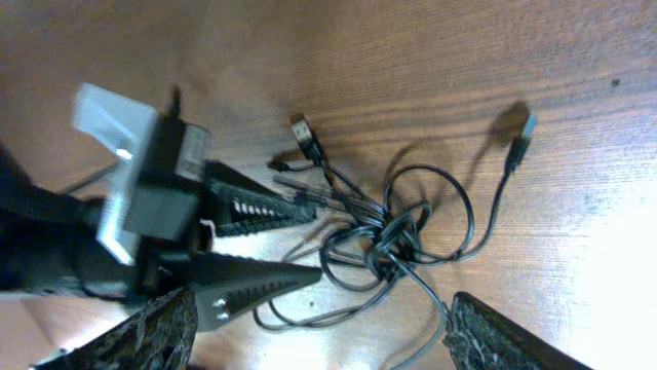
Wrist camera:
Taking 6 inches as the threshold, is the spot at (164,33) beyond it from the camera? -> yep
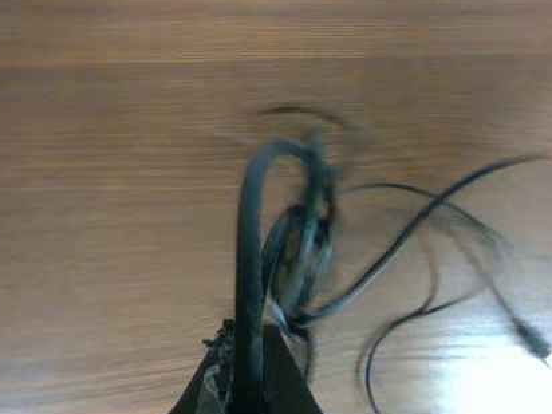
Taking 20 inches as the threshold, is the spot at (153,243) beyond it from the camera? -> nope
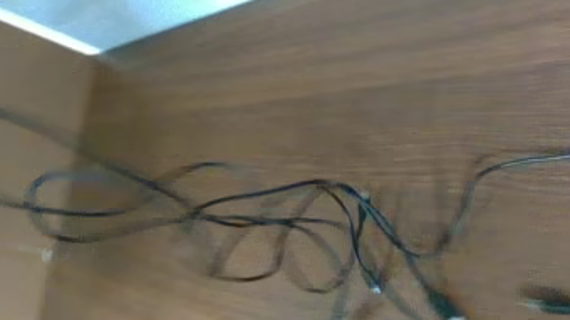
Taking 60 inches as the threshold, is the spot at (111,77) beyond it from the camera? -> nope
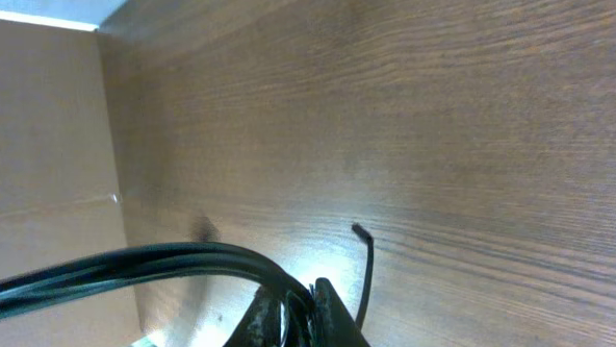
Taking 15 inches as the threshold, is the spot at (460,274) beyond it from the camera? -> nope
